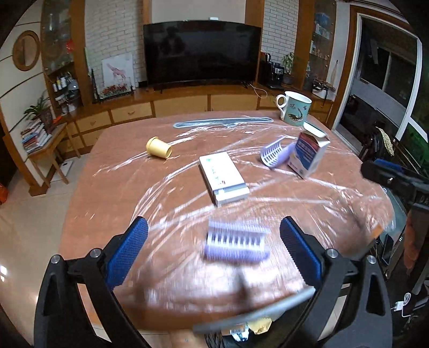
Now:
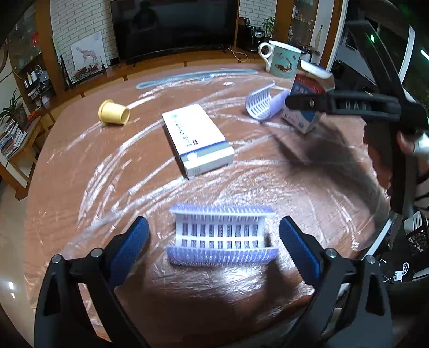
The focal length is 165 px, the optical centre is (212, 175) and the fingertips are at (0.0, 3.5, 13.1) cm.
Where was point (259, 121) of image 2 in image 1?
[269, 168]
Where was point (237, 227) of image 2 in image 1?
[247, 239]
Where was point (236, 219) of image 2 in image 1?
[247, 233]
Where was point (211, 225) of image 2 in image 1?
[230, 236]
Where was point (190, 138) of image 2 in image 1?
[220, 178]
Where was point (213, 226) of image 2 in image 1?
[231, 237]
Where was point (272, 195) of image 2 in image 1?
[272, 222]
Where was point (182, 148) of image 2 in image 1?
[214, 185]
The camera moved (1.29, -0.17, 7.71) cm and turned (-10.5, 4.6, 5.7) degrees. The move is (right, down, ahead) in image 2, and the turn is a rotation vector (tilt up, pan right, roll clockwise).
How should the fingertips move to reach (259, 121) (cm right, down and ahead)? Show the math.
Same point in image 1: (269, 168)
Lens distortion: too large to triangulate
Estimated depth ≈ 21.1 cm
Right of the camera ≈ 6.4 cm
Down from the camera ≈ -7.3 cm
Offset = (right, down, depth) − fingertips = (6.4, -7.3, 21.1) − (0.0, 3.5, 13.1) = (6.4, -10.8, 8.0) cm
If I closed now, would that point be between the fingertips? no
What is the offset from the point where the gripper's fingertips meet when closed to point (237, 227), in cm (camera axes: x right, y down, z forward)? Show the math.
Same point in image 1: (247, 239)
Lens distortion: too large to triangulate
Estimated depth ≈ 12.5 cm
Right of the camera ≈ 2.0 cm
Down from the camera ≈ 4.1 cm
Offset = (right, down, depth) − fingertips = (2.0, 4.1, 12.5) − (0.0, 3.5, 13.1) = (2.0, 0.6, -0.6) cm
If I closed now, would that point be between the fingertips? yes
